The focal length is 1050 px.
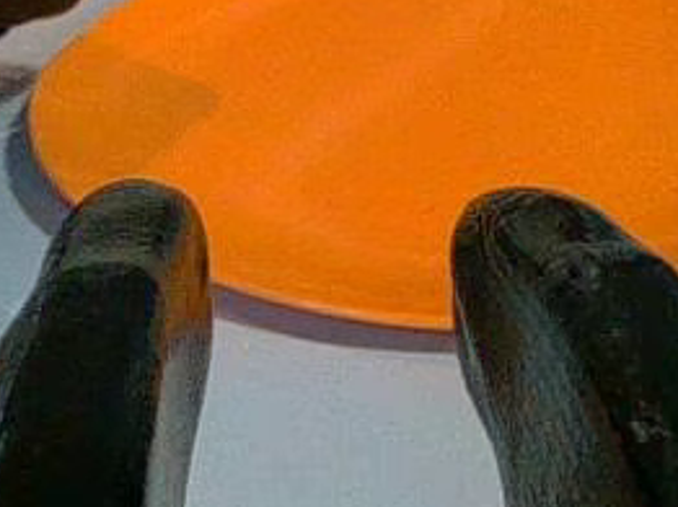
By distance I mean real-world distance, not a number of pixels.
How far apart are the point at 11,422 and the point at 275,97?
273 mm

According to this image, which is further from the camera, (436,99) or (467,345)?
(436,99)

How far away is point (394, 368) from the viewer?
0.24 metres

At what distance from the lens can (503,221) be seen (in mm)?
92

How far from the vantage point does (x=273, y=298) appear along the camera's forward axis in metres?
0.25

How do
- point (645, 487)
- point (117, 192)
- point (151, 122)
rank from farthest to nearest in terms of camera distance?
point (151, 122) > point (117, 192) > point (645, 487)

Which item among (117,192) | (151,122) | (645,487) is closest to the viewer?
(645,487)

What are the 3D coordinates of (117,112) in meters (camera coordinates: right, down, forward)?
(-0.070, -0.044, 0.322)

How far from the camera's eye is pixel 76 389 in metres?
0.07

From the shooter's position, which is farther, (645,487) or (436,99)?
(436,99)

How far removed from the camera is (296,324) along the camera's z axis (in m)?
0.25

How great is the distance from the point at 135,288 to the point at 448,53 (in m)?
0.28

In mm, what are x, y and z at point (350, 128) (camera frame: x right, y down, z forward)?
(3, -39, 325)

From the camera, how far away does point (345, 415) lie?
0.23 m

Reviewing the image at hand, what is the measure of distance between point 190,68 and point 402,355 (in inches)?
5.35

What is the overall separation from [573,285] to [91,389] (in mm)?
36

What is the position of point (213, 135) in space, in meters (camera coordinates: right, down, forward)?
(-0.040, -0.037, 0.327)

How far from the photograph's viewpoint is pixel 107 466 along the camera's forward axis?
6.1 cm

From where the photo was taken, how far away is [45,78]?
31.5 cm

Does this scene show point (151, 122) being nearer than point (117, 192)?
No

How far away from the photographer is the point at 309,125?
32.6 centimetres

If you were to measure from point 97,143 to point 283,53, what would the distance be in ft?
0.22
